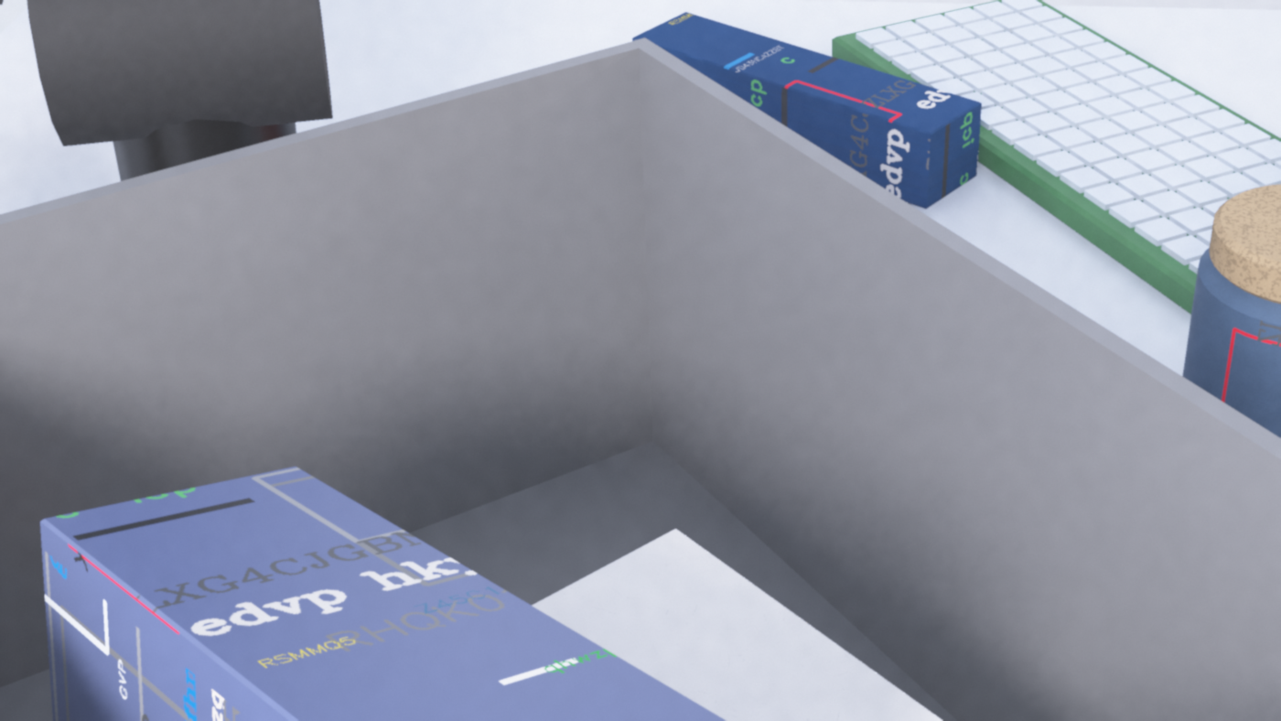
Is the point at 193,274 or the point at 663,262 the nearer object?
the point at 193,274

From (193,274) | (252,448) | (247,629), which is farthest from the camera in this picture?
(252,448)

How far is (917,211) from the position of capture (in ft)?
1.84

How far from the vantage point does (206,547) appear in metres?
0.44

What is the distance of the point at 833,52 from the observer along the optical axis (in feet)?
3.48

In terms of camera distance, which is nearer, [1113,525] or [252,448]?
[1113,525]

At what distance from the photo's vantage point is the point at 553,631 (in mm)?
401

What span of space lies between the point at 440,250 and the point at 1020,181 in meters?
0.36

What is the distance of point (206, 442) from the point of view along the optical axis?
648 mm

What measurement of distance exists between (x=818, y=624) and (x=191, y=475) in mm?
220

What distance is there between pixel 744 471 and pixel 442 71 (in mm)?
447

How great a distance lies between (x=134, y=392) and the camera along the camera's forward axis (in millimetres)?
624

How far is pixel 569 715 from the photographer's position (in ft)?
1.20

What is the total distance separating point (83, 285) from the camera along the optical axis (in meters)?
0.60

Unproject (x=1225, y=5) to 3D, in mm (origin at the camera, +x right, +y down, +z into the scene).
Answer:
(862, -523, 2830)

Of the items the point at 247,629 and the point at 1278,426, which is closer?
the point at 247,629

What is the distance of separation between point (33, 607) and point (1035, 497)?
1.090 ft

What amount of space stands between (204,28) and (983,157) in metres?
0.40

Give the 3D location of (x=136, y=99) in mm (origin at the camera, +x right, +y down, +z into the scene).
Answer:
(-192, -100, 732)

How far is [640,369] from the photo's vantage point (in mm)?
736

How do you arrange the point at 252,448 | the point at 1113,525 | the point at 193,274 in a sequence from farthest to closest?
the point at 252,448 → the point at 193,274 → the point at 1113,525

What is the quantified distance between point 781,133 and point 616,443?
183 mm

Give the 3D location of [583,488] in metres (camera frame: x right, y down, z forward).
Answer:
(-0.022, 0.049, 0.733)
